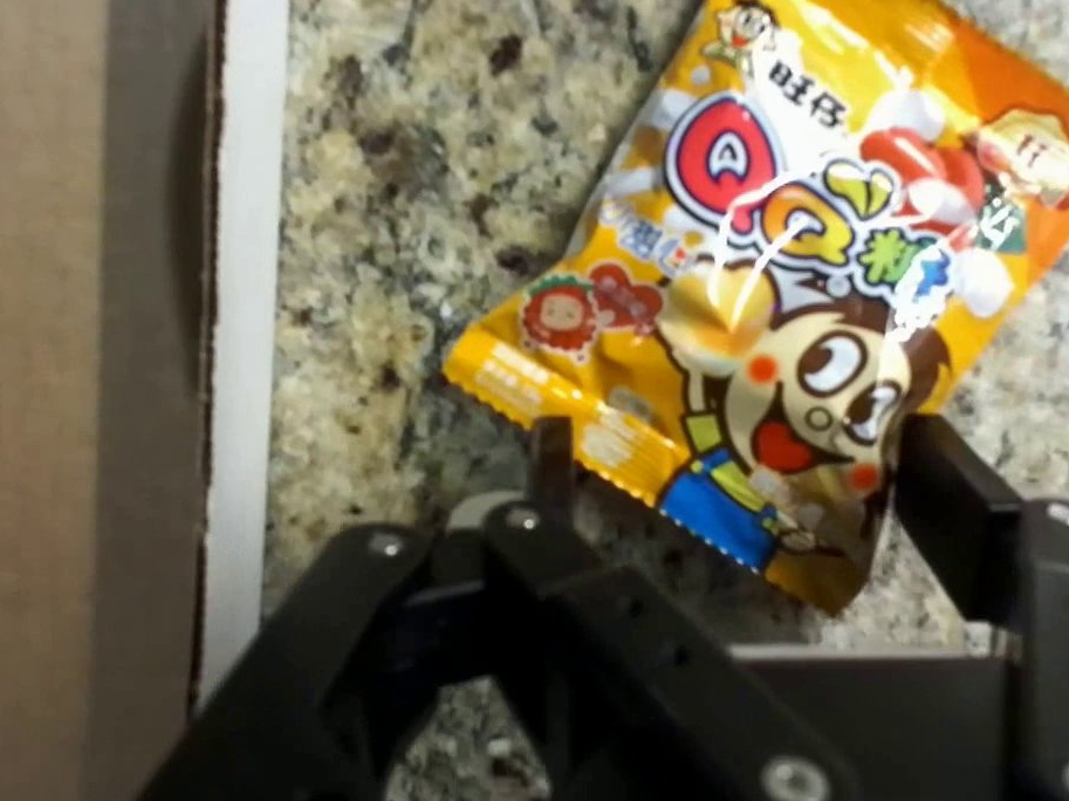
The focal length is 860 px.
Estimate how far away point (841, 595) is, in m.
0.157
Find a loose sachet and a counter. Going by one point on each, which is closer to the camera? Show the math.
Loose sachet: at (771, 275), depth: about 14.9 cm
Counter: at (406, 170), depth: about 17.6 cm
Compare the depths: 14.9 < 17.6
Closer: loose sachet
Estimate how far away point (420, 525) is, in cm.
18.1
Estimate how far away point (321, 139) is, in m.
0.175
